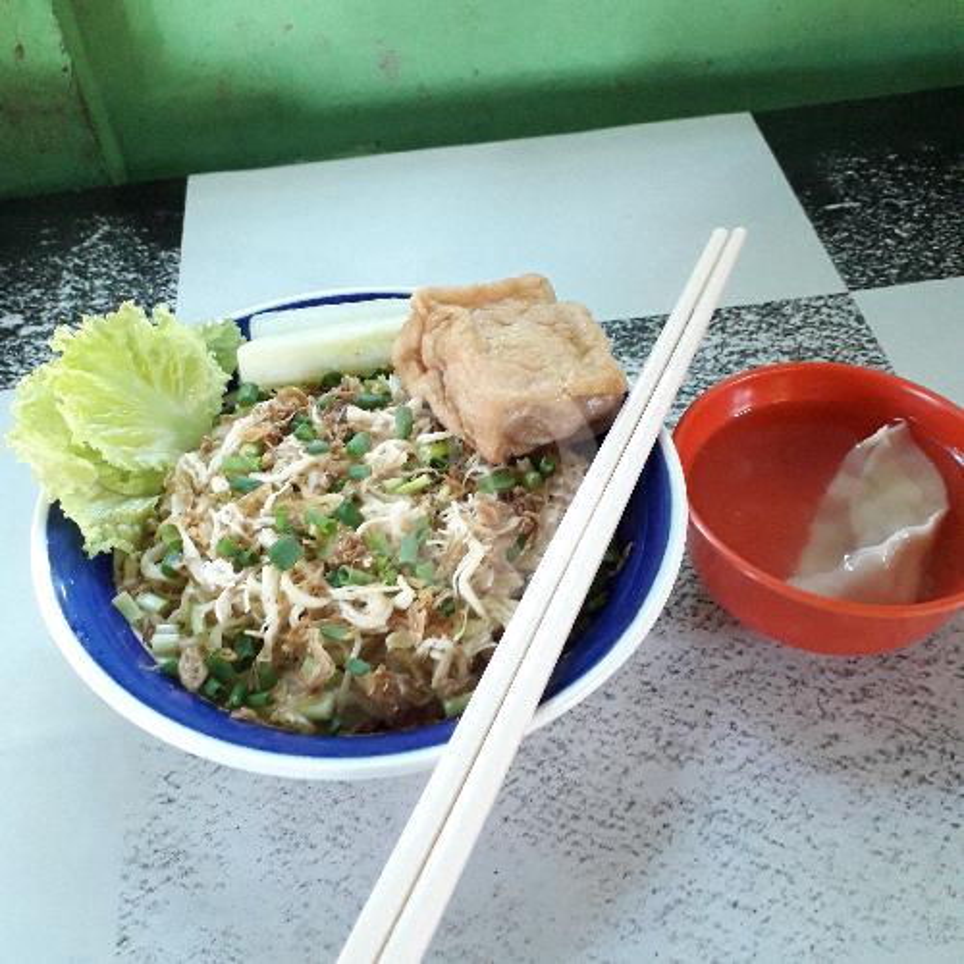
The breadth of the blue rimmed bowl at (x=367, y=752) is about 15.8 centimetres.
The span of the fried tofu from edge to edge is 5.5 centimetres.
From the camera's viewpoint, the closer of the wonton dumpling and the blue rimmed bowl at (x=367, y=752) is the blue rimmed bowl.
